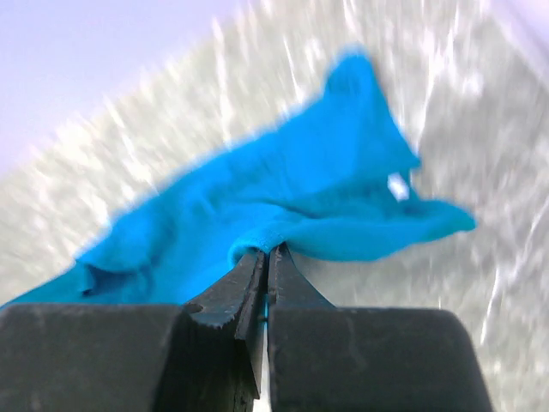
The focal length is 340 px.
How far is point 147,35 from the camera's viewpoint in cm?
52.6

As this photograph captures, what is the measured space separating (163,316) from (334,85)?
0.46 meters

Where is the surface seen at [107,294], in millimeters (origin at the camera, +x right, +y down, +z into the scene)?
(-251, 130, 481)

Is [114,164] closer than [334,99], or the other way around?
[334,99]

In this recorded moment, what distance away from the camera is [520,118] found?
0.38 metres

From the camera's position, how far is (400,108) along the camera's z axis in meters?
0.43

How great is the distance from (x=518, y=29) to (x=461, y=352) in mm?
501

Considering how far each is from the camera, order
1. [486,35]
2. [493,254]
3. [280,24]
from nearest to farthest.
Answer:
[493,254]
[486,35]
[280,24]

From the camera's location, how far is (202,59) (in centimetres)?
55.3

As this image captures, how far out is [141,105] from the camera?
0.58 metres

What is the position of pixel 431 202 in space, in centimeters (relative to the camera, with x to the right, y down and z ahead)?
(17.4, -0.2, 39.0)

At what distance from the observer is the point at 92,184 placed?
1.938 feet

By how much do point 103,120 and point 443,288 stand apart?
610 millimetres

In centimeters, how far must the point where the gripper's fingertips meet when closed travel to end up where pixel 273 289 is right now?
6.1

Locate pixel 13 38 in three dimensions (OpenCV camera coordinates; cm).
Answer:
(-36.8, -22.8, 45.8)

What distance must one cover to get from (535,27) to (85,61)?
624mm

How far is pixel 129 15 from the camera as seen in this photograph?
48.6cm

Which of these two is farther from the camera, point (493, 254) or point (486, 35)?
point (486, 35)

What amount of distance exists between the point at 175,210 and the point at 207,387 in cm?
47.1

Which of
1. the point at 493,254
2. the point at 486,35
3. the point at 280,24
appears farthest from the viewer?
the point at 280,24

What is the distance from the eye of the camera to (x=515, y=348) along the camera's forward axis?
0.34 metres

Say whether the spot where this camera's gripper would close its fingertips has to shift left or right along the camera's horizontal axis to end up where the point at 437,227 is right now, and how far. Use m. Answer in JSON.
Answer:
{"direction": "right", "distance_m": 0.175}

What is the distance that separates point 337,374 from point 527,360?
16.43 inches

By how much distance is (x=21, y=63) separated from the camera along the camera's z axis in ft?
1.62

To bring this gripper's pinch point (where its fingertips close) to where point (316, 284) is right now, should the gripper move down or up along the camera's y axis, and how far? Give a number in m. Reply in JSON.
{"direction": "down", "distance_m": 0.082}

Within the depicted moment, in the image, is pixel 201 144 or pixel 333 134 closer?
pixel 333 134

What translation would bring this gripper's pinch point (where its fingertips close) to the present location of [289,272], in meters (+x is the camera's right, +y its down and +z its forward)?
(0.008, 0.002, -0.048)
